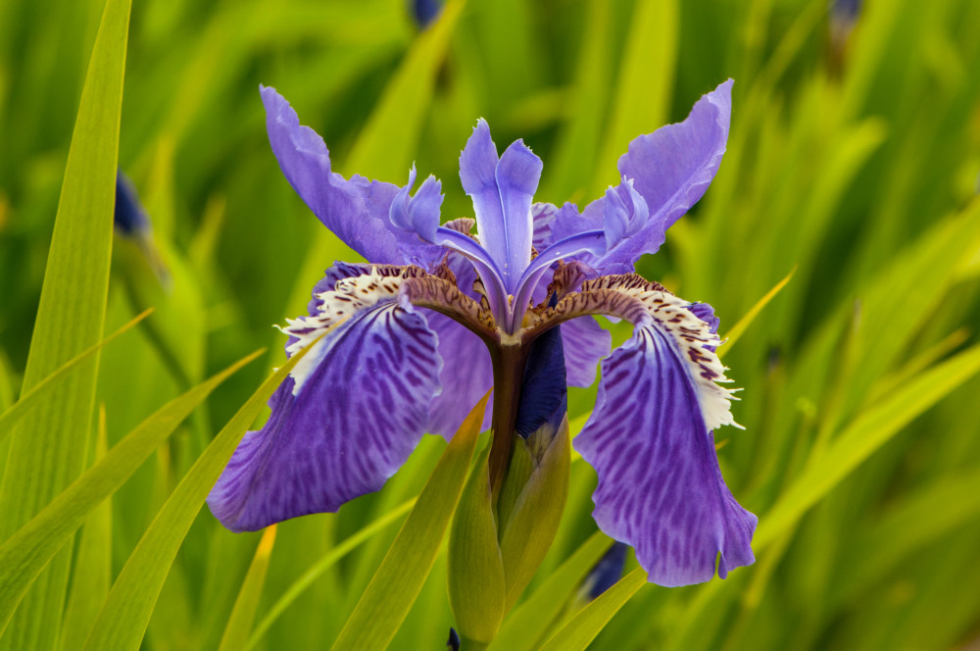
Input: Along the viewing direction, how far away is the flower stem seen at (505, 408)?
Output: 264 millimeters.
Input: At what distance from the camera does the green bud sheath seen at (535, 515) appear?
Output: 262 millimeters.
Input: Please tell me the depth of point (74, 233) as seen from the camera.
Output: 272 millimeters.
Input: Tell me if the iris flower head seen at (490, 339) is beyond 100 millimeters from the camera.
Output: Yes.
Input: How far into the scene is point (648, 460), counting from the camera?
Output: 247 millimeters.
